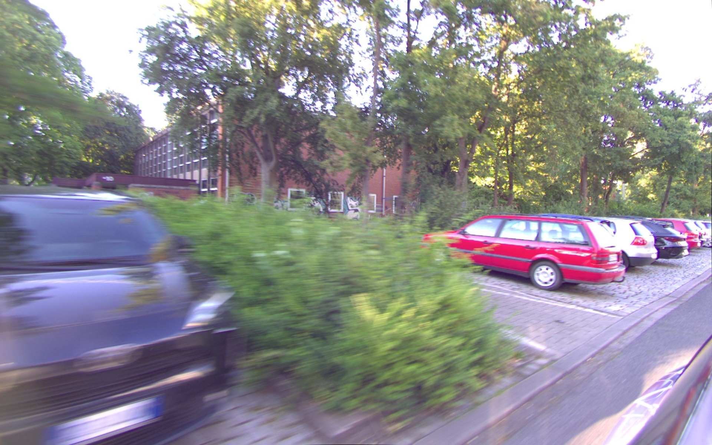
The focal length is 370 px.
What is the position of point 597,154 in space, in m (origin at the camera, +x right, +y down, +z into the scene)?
(13.59, -3.36, 20.28)

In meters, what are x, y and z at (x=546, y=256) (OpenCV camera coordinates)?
(4.07, 0.77, 7.67)

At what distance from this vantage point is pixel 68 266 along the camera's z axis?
7.63 feet

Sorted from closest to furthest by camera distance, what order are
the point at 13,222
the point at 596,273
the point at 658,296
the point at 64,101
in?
the point at 13,222, the point at 64,101, the point at 596,273, the point at 658,296

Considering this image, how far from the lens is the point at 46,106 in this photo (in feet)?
16.6

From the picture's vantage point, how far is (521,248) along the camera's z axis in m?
7.80

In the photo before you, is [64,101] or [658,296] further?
[658,296]

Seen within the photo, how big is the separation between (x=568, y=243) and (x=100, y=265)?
7505 mm

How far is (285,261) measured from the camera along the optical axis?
3945 millimetres

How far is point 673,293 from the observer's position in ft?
25.6

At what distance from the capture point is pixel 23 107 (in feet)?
18.8

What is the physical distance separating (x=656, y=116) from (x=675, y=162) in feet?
9.03

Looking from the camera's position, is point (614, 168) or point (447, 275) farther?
point (614, 168)

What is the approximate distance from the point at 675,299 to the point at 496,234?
11.4ft

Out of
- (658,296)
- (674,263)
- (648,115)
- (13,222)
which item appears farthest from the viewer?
(648,115)

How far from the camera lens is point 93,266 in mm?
2346

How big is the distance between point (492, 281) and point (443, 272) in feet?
3.47

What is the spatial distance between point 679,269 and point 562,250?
22.6 ft

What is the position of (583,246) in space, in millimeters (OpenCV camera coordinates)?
(4400, 508, 6963)

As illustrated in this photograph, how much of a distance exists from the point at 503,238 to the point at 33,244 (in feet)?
26.0

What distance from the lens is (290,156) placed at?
19.9 metres

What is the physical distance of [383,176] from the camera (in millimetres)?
33414

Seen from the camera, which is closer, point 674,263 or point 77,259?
point 77,259
